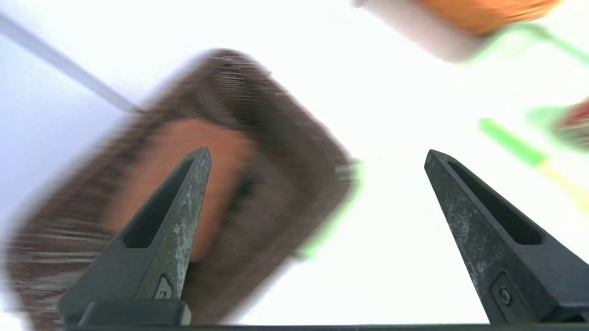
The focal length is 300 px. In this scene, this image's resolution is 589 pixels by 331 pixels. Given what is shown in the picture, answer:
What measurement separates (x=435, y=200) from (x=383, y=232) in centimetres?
6.6

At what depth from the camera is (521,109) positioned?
1.082 feet

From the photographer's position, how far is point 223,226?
340 mm

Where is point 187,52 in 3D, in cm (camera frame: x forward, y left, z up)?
(43.0, 15.5, 16.7)

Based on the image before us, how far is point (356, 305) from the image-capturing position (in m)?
0.30

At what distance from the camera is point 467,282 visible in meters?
0.29

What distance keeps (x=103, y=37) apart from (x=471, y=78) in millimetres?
538

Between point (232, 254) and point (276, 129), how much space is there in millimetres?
146

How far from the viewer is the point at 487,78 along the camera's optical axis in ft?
1.14

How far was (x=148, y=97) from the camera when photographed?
0.42m

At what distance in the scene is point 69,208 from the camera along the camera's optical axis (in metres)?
0.29

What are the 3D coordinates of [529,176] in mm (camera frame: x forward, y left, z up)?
(309, -248, -9)

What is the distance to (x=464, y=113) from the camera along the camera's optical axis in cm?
33.9

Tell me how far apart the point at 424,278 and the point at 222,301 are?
0.655ft

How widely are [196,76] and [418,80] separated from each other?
259 millimetres

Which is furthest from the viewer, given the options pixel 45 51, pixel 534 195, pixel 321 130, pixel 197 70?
pixel 45 51

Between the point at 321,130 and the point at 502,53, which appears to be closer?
the point at 321,130

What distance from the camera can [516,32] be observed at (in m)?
0.36

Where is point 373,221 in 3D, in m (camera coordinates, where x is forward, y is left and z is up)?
(0.323, -0.087, -0.059)

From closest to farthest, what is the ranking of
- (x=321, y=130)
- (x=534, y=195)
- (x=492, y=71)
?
(x=321, y=130)
(x=534, y=195)
(x=492, y=71)

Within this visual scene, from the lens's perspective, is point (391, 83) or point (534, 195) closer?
point (534, 195)

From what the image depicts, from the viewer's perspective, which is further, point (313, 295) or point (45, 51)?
point (45, 51)

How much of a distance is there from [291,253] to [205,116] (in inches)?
6.88
